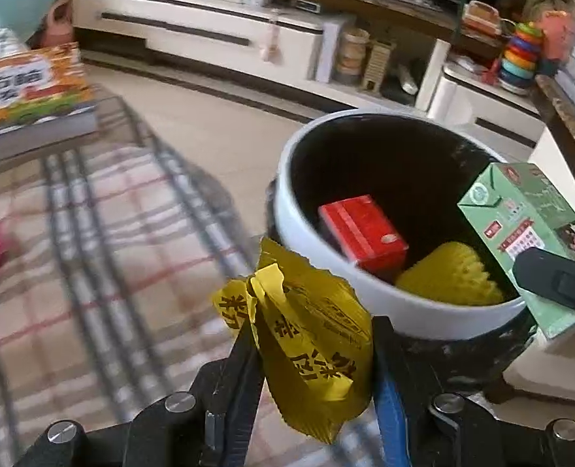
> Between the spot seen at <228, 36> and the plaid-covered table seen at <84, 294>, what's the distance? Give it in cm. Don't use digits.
One hundred thirty-three centimetres
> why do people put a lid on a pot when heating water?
The lid keeps heat in, so the water boils faster.
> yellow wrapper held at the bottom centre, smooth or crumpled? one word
Crumpled
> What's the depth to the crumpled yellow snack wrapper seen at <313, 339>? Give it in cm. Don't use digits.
Ten centimetres
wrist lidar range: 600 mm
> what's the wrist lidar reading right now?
The wrist lidar reads 600 mm.
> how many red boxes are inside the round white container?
There is one red box inside it.
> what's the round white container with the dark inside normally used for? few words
holding items or rubbish
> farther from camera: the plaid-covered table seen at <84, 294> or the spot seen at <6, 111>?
The spot seen at <6, 111>
